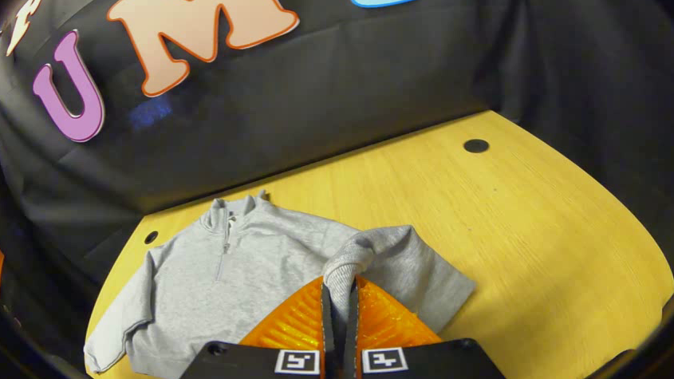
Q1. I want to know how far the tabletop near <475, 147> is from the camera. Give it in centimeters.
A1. Approx. 47.3 cm.

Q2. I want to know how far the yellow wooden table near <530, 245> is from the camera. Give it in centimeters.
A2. Approx. 26.6 cm.

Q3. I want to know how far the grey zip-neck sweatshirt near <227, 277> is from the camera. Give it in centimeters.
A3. Approx. 37.9 cm.

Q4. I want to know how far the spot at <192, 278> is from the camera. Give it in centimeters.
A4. Approx. 39.9 cm.

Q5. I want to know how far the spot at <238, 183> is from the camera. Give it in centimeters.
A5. Approx. 63.6 cm.

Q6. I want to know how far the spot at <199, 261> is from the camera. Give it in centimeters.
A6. Approx. 44.4 cm.

